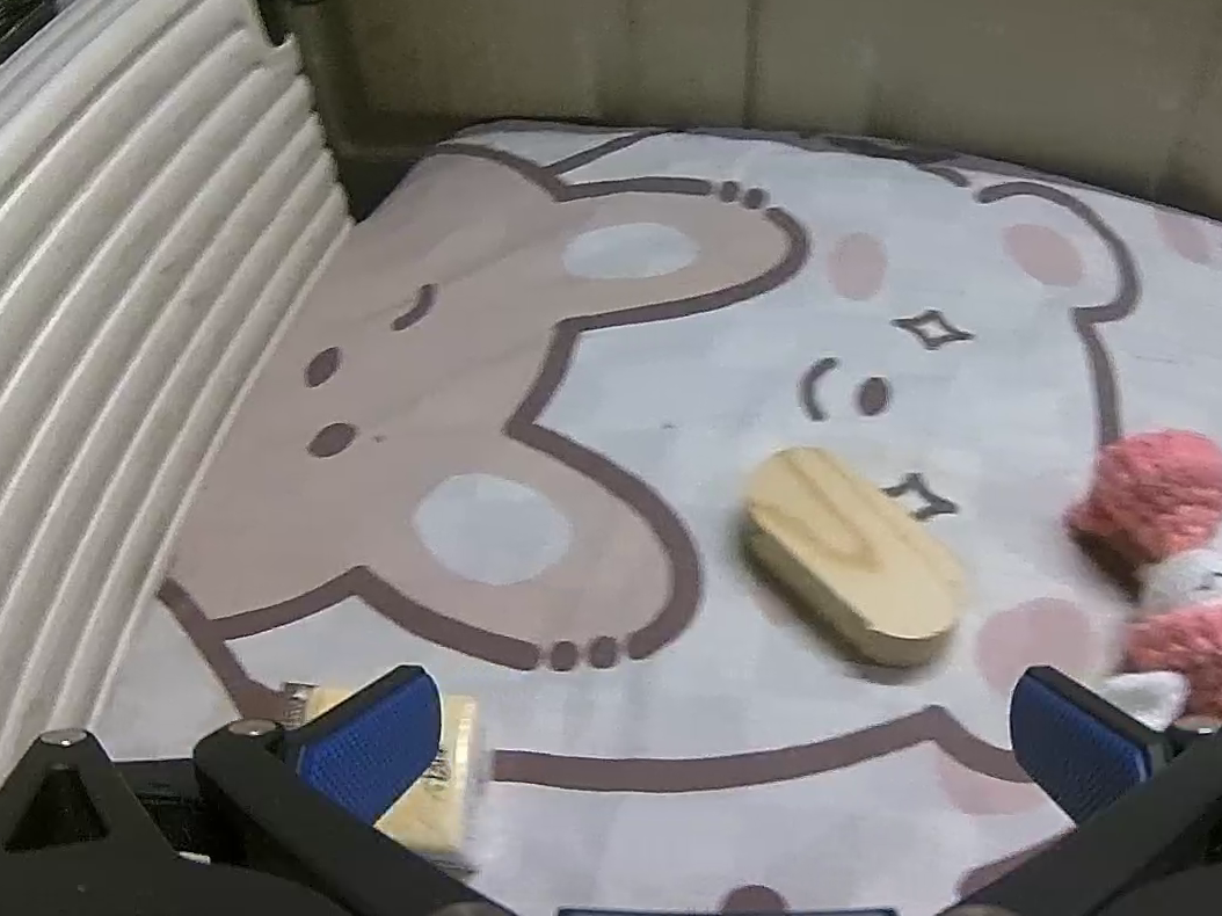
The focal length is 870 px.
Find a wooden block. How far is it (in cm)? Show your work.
Position in the image: (827, 535)
Opposite edges: (757, 468), (944, 639)
Size in the image = sqrt((944 - 757)^2 + (639 - 468)^2) = 253 px
Real size: about 9.1 cm
Depth = focal length * real size / size in the image = 870 * 9.1 / 253 = 31.3 cm
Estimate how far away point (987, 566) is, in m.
0.32
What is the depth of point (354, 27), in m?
0.45
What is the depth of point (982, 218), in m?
0.44
